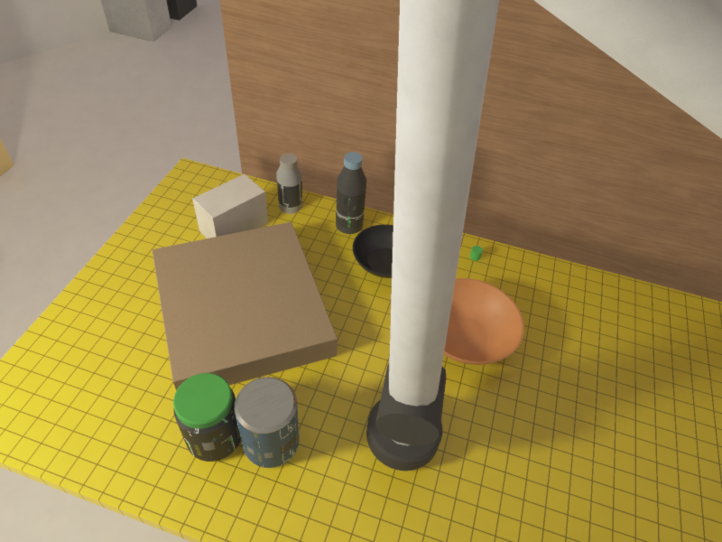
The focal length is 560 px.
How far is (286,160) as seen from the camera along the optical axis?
969mm

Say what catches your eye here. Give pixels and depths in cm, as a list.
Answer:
- bottle (289,184): 98.7 cm
- bowl (482,323): 89.2 cm
- box (231,208): 92.6 cm
- can (268,421): 64.9 cm

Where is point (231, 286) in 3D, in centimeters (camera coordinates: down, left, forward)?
(2.4, 19.8, 85.7)

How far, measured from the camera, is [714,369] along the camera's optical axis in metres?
0.867

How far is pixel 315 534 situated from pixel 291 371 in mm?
228

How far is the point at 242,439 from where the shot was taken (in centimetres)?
69.3

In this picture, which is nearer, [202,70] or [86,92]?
[86,92]

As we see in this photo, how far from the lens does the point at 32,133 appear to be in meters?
2.185

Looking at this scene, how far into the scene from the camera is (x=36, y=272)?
1733mm

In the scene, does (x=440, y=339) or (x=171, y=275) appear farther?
(x=171, y=275)

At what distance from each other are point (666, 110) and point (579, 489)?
683mm

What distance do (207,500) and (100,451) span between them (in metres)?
0.159

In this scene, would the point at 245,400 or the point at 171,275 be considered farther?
the point at 171,275

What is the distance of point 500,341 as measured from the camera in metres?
0.863

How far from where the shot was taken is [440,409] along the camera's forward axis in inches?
26.06

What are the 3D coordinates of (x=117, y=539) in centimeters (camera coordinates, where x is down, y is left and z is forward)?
(59.9, 54.3, 124.8)

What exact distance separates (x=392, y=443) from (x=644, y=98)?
0.758m

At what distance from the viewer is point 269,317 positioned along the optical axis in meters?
0.823
